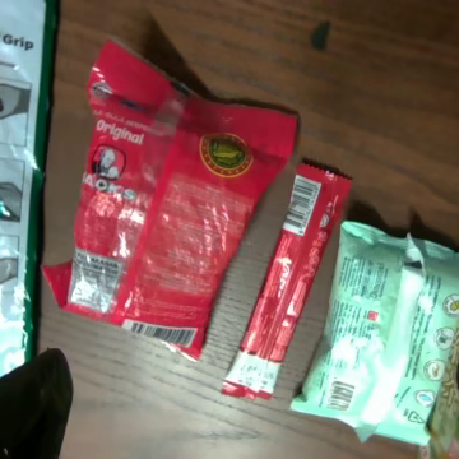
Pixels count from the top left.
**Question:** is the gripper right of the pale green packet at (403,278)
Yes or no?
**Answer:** no

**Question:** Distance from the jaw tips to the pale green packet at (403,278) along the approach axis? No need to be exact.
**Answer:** Approximately 12 centimetres.

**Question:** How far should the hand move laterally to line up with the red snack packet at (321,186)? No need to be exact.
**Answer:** Maybe 4 centimetres right.

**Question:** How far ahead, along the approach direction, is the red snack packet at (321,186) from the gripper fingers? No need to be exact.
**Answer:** Around 16 centimetres forward.

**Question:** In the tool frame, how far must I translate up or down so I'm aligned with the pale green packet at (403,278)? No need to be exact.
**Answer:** The gripper should go 5 centimetres down.

